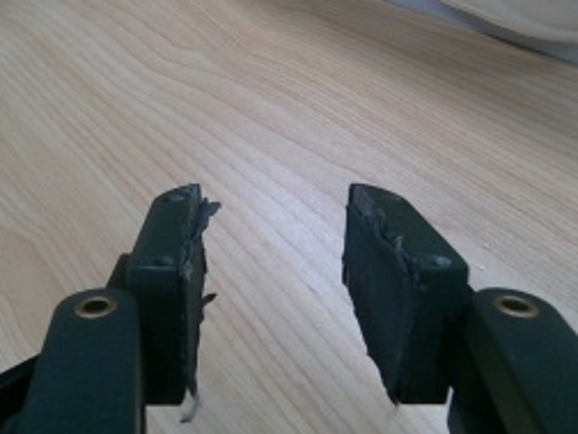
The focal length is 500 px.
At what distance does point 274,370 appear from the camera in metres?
0.166

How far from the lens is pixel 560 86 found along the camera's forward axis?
19.6 cm

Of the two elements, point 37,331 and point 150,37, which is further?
point 150,37

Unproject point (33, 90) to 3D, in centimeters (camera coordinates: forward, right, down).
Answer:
(26.5, -14.4, -7.1)

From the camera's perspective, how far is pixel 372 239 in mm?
91

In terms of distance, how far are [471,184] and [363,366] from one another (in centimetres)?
7.5

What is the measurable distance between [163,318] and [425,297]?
3.9cm

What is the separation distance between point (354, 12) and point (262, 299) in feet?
0.477

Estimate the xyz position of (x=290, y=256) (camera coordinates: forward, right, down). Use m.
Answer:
(0.185, 0.000, 0.014)

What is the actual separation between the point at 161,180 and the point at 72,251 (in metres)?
0.049

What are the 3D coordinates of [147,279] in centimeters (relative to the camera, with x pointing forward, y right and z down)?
(7.2, -2.1, 0.9)

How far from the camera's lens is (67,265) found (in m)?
0.203

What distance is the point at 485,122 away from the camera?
0.194 meters

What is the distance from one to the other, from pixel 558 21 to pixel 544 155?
0.045 m

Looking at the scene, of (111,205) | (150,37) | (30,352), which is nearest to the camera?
(30,352)

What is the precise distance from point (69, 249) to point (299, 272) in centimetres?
10.1

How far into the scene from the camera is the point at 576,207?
0.566 feet

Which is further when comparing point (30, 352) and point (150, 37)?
point (150, 37)

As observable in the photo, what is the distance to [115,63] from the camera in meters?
0.259

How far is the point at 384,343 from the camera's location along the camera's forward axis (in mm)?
88

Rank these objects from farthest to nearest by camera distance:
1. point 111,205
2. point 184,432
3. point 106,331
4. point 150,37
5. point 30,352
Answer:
1. point 150,37
2. point 111,205
3. point 30,352
4. point 184,432
5. point 106,331

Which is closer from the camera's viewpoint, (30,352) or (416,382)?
(416,382)

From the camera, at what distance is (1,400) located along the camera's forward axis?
0.202 ft
